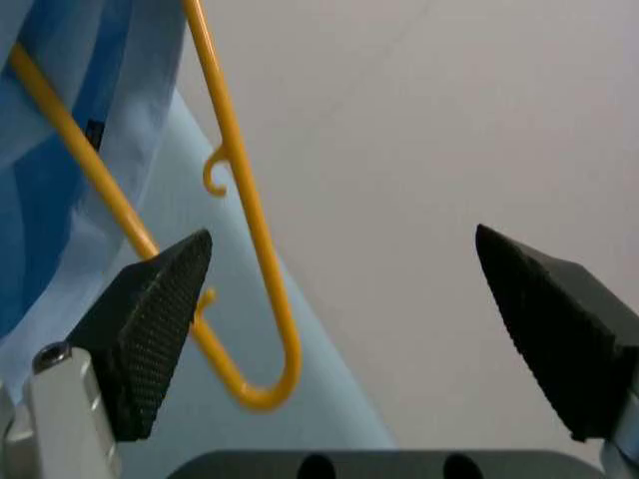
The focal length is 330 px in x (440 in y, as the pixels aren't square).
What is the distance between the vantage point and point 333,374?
54.0 centimetres

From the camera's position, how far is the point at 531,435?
1.925 ft

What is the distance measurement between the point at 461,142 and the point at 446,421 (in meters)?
0.413

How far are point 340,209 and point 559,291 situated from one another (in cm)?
60.2

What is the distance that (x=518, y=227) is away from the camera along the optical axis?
0.634m

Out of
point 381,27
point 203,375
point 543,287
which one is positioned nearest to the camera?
point 543,287

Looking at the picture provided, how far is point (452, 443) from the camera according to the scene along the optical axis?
23.68 inches

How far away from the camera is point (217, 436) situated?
1.619 feet

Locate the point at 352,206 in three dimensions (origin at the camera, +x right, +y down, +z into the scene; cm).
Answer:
(7.3, -5.6, 67.7)

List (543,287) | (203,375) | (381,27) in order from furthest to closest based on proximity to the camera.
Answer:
(381,27), (203,375), (543,287)

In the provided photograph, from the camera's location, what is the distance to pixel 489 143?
0.660 m

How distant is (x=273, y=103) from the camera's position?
726 mm

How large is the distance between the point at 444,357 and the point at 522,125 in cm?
38.6

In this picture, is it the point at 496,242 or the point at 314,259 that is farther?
the point at 314,259

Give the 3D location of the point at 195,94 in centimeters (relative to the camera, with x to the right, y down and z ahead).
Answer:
(-28.2, -25.5, 74.6)

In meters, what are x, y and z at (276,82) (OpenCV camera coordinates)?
(-0.094, -0.270, 0.731)

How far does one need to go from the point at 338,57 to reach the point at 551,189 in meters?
0.479

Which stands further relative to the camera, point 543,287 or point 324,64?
point 324,64

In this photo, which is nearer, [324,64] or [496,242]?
[496,242]

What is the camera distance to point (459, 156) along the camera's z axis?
2.178 feet

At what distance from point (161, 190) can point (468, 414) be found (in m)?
0.635

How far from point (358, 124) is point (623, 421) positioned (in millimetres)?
666

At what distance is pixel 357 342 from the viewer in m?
0.642
